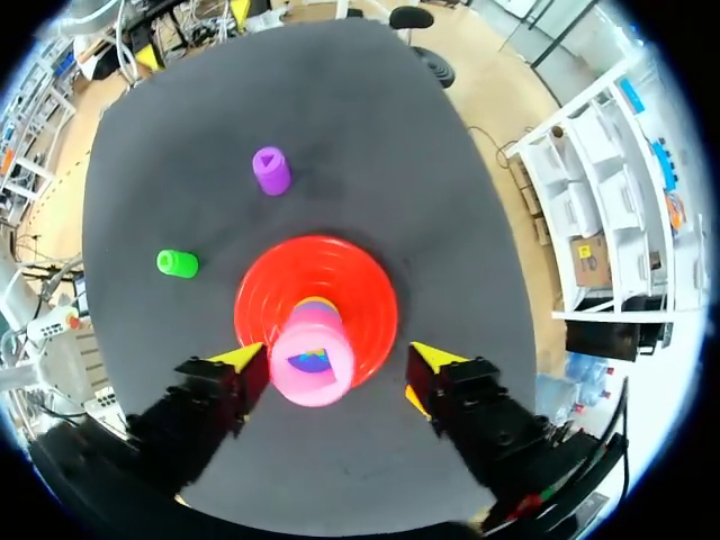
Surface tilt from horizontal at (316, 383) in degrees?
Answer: 7 deg
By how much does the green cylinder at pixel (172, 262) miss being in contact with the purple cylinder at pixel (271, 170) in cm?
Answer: 10.7 cm
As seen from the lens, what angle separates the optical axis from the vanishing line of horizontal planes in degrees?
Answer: 81 deg
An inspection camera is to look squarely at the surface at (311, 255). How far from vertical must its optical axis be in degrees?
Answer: 2 deg
